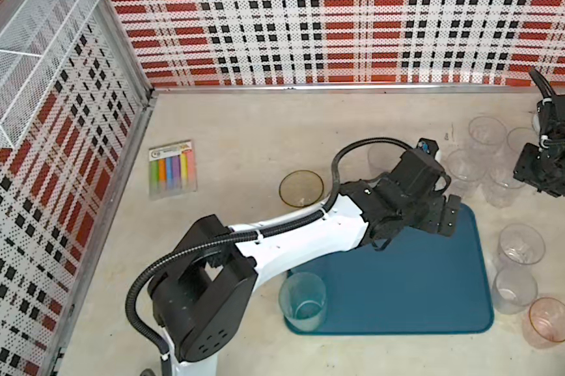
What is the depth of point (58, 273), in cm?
91.4
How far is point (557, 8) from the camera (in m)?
1.104
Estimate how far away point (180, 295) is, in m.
0.494
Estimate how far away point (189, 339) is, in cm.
47.0
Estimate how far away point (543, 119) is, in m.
0.791
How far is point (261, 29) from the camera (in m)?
1.151
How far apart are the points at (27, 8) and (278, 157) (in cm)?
55.9
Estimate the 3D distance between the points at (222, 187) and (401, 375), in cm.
52.6
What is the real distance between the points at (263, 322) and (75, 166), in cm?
50.6
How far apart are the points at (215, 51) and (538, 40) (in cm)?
80.7
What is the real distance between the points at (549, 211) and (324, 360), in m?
0.548
